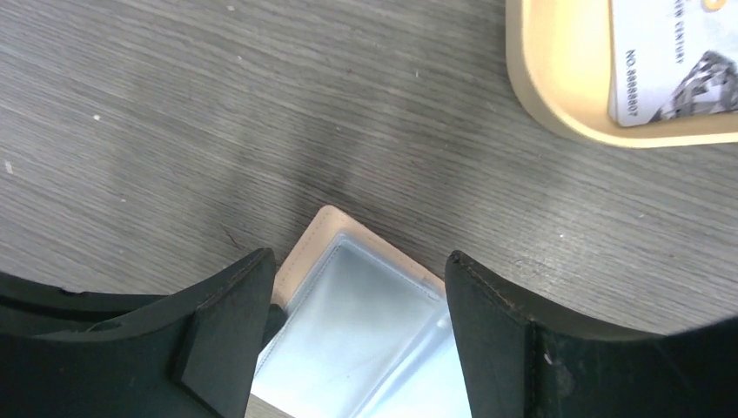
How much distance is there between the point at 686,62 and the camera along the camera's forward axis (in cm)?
14.1

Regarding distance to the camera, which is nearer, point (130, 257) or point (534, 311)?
point (534, 311)

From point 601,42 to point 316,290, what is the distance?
15.9 centimetres

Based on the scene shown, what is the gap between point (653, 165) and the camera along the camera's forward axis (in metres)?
0.154

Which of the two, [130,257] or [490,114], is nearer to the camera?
[490,114]

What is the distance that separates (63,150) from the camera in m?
0.205

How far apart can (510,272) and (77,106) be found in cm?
23.7

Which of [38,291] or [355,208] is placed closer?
[38,291]

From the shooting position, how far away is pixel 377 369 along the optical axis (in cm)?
18.5

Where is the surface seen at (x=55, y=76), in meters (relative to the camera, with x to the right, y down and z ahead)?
(-0.163, -0.073, 0.196)

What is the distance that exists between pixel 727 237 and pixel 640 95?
0.071 meters

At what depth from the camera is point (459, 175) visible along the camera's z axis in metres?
0.170

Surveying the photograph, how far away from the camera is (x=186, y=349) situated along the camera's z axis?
77 millimetres

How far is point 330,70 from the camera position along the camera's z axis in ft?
0.560

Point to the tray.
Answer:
(557,96)

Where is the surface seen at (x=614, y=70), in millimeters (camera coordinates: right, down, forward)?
(99, -56, 147)

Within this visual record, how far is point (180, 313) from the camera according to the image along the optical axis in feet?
0.269

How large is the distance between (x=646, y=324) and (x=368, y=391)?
0.133 metres
